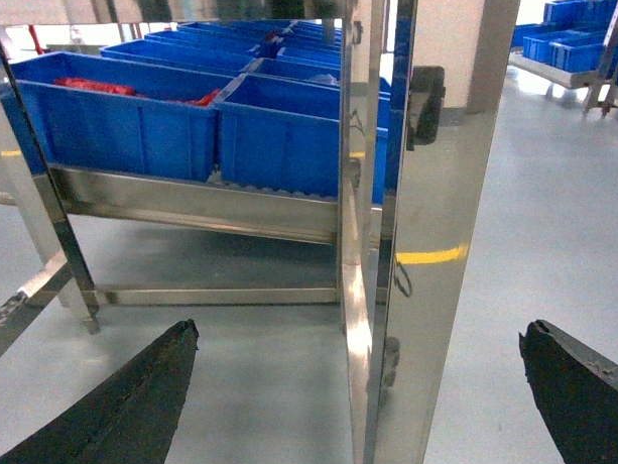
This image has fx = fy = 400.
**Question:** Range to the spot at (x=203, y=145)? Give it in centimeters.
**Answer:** 84.8 centimeters

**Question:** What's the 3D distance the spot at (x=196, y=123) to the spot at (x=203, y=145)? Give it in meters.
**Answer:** 0.048 meters

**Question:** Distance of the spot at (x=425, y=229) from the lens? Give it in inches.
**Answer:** 7.5 inches

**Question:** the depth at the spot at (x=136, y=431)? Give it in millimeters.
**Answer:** 77 millimeters

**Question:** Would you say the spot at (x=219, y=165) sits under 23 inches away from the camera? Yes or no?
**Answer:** no

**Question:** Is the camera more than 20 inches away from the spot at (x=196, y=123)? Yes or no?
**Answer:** yes

